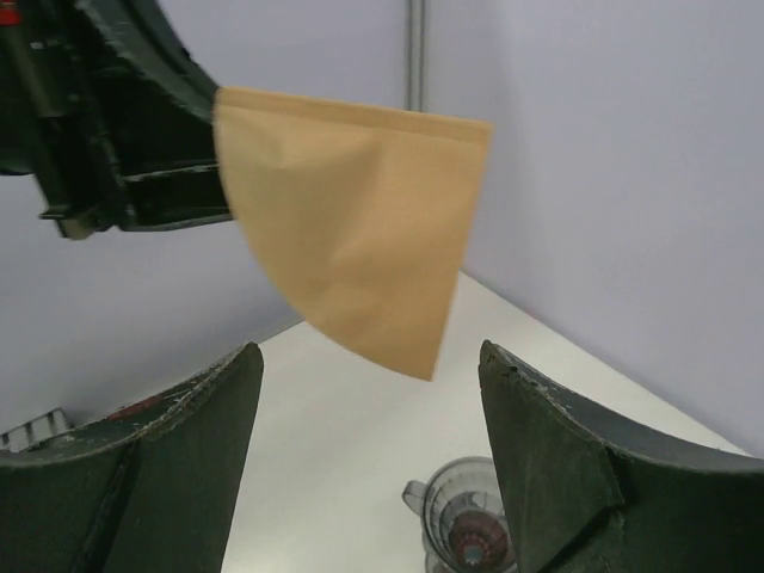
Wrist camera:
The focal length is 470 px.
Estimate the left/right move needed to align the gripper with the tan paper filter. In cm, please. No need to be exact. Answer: 1 left
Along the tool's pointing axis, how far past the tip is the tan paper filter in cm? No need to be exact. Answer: 8
